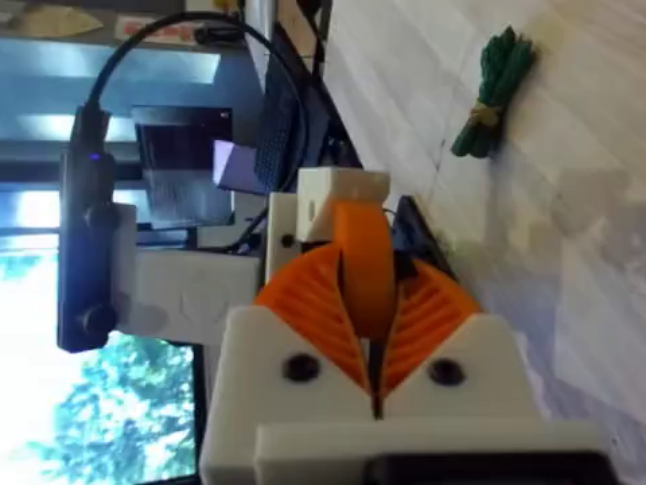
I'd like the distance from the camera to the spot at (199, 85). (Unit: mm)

3139 millimetres

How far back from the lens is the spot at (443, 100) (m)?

0.465 metres

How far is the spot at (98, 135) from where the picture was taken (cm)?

34.3 centimetres

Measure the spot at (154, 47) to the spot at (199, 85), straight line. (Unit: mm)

322 millimetres

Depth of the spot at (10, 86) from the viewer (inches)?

117.0 inches

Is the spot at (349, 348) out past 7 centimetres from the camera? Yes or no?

yes

